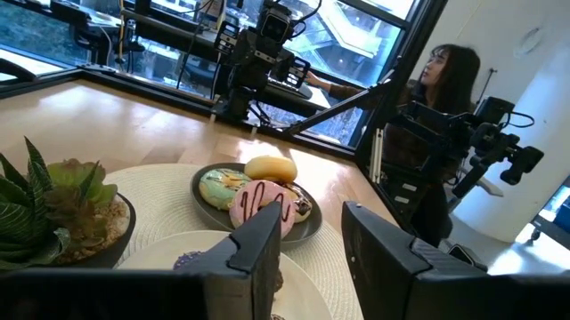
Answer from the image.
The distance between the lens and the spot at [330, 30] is 2.929 m.
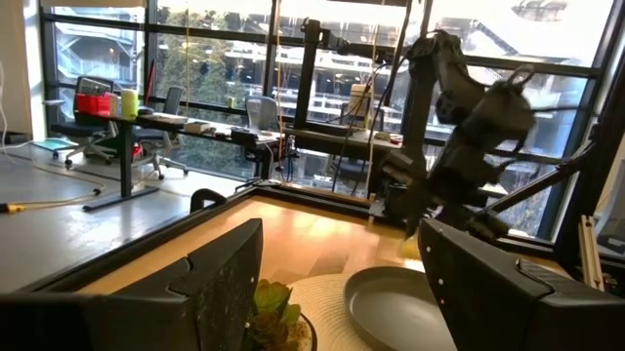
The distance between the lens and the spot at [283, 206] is 0.832 m.
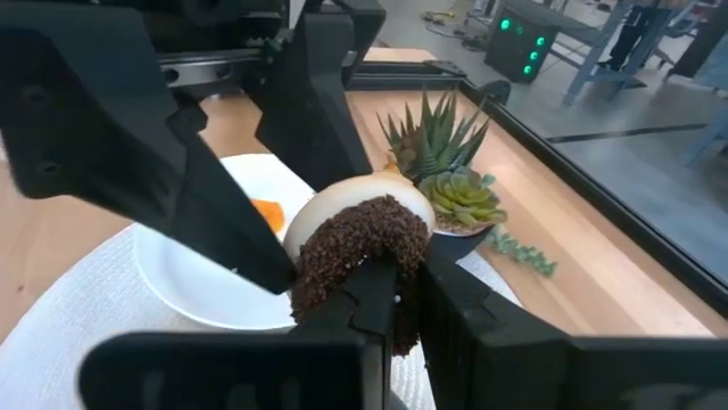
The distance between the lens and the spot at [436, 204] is 0.295 m.
